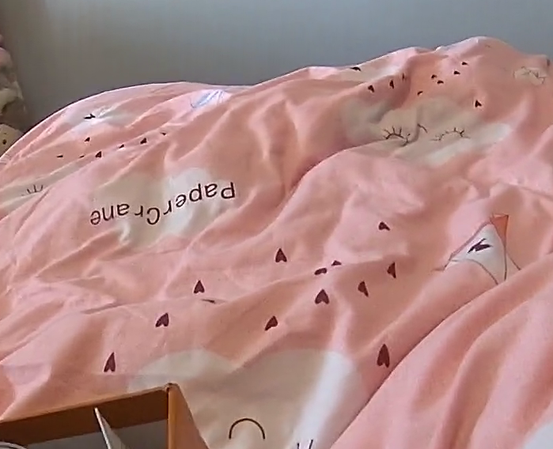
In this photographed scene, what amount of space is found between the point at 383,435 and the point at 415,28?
6.145 ft

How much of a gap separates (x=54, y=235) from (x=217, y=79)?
1582 mm

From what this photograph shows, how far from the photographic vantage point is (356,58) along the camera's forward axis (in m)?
2.025

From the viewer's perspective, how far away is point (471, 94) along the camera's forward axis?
0.833 meters

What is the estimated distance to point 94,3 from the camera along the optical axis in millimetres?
2070

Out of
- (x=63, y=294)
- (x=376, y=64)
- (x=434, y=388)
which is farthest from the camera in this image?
(x=376, y=64)

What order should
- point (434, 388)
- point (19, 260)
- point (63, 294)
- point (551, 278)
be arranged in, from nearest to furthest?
point (434, 388) → point (551, 278) → point (63, 294) → point (19, 260)

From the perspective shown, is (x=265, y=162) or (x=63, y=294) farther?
(x=265, y=162)

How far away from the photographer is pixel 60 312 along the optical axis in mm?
523

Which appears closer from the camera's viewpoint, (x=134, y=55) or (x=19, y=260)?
(x=19, y=260)

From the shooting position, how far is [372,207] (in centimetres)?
58.1

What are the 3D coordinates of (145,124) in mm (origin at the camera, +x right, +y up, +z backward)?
(-246, 196, -1104)

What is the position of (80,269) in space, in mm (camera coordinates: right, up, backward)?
(-205, -43, -599)

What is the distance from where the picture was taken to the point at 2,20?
2127mm

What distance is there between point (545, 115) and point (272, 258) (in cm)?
50.8

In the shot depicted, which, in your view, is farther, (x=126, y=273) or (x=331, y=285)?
(x=126, y=273)

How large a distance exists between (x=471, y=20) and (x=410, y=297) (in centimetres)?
174.4

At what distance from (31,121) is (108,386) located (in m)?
2.187

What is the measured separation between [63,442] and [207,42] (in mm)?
1999

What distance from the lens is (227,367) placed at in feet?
1.241

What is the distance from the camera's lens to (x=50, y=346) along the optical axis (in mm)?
416

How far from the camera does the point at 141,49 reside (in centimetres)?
212.9

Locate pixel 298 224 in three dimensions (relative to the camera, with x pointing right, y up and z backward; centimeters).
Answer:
(2.1, 0.1, -56.7)
